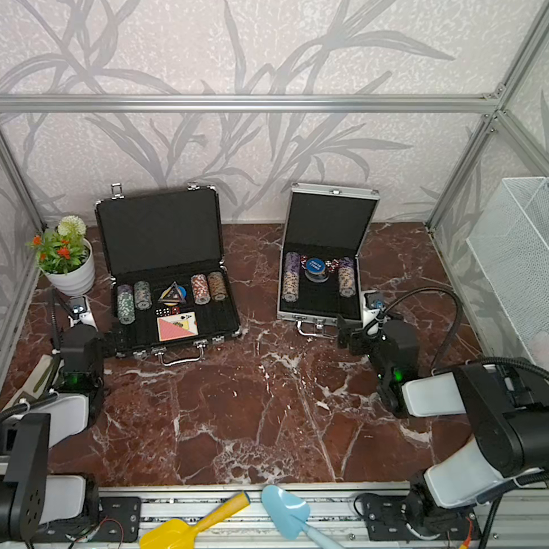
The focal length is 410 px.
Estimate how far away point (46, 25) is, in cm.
84.4
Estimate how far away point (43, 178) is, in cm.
114.4
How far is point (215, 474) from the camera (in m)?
0.805
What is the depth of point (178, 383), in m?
0.921
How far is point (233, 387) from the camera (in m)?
0.911
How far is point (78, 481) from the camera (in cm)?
64.4
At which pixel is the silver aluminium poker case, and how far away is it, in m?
(327, 229), 1.023 m
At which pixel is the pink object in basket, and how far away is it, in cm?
(541, 343), 75.3 cm
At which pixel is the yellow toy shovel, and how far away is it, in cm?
(167, 545), 72.0 cm
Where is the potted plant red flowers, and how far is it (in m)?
(66, 257), 0.965 m
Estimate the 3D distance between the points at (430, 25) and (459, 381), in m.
0.730
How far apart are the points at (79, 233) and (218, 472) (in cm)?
63.0
